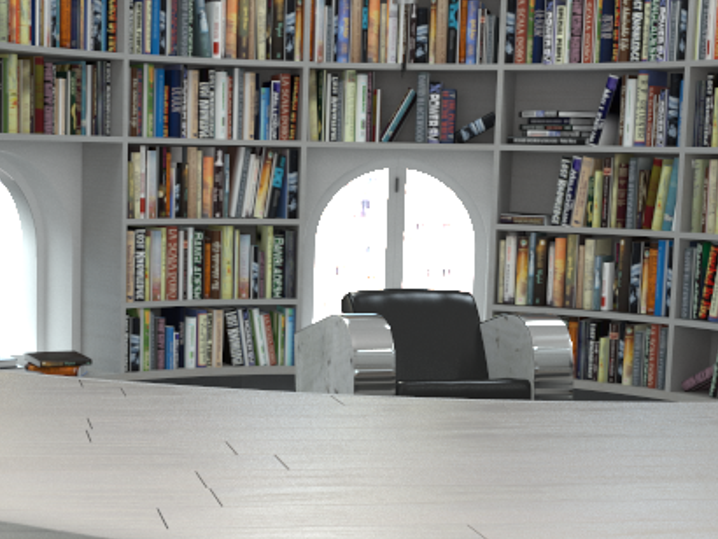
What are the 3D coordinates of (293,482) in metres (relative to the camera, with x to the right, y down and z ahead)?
(-0.10, 0.34, 2.46)

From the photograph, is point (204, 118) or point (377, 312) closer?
point (377, 312)

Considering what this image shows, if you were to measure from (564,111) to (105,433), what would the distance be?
501 cm

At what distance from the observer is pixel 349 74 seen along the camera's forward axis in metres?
7.69

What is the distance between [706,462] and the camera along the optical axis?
2755 mm

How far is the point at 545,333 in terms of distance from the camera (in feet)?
18.3

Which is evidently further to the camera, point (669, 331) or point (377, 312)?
point (669, 331)

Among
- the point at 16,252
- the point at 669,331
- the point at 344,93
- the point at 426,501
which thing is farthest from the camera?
the point at 16,252

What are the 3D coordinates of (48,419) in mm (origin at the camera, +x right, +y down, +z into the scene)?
(-601, 289, 2953)

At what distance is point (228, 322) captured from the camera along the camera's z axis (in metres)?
7.60

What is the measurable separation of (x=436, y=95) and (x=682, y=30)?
117 centimetres

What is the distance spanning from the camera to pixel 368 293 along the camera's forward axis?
5.94 m

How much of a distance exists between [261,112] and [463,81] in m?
1.05

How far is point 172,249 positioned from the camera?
24.3ft

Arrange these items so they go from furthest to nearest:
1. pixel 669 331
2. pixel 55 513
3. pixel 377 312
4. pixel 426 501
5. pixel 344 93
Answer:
pixel 344 93
pixel 669 331
pixel 377 312
pixel 426 501
pixel 55 513

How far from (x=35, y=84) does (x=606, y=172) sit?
267 centimetres

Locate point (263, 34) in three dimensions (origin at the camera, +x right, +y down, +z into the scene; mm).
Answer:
(-464, -1127, 7539)

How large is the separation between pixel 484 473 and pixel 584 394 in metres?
5.00

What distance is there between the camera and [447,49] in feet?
25.4

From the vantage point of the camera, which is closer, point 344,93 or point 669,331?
point 669,331

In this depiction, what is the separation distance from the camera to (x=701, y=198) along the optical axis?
7.19 metres

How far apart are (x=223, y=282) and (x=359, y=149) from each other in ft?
3.42

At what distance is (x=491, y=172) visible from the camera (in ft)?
26.2
